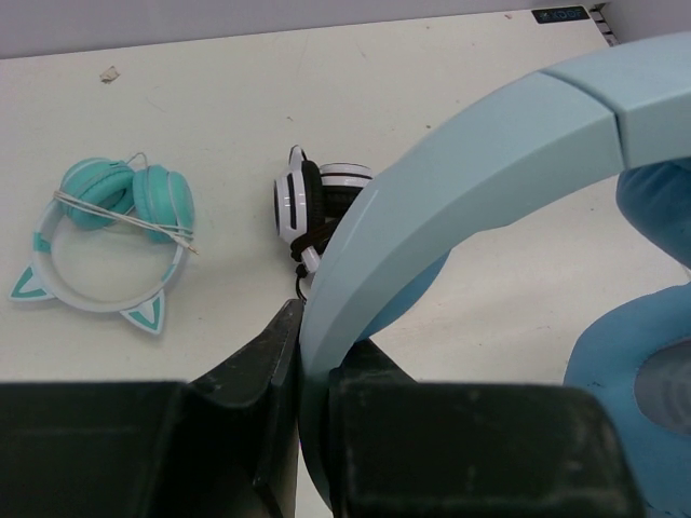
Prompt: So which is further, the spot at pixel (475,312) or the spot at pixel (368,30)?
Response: the spot at pixel (368,30)

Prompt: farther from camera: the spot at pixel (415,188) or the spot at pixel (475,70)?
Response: the spot at pixel (475,70)

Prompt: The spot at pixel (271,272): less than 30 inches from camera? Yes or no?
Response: yes

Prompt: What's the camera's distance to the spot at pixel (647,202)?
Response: around 3.6 inches

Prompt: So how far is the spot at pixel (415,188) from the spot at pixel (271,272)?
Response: around 18.2 inches

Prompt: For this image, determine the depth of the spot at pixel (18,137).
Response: around 21.8 inches

